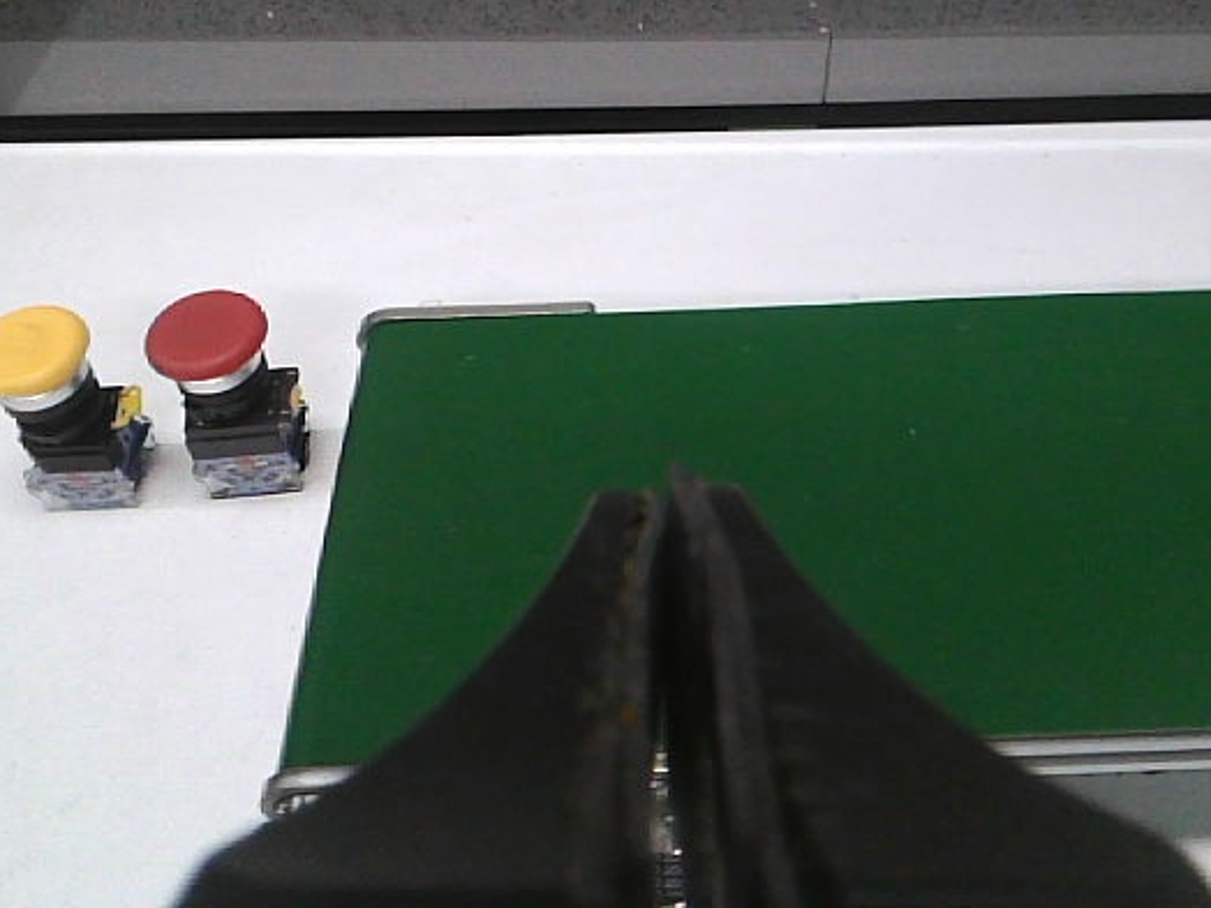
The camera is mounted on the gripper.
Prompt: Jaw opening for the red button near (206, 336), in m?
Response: 0.038 m

